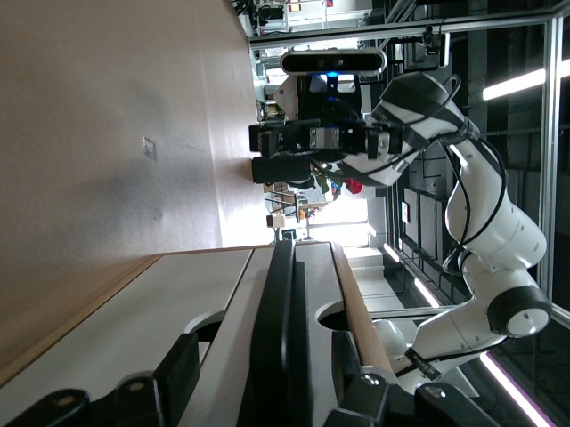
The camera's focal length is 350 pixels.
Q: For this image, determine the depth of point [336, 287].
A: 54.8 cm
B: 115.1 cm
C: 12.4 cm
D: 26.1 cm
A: D
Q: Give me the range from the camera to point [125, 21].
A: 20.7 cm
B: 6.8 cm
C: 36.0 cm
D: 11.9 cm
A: C
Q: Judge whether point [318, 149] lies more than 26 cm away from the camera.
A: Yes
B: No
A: A
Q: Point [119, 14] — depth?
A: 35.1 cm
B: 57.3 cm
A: A
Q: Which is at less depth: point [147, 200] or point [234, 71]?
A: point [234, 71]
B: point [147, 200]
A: B
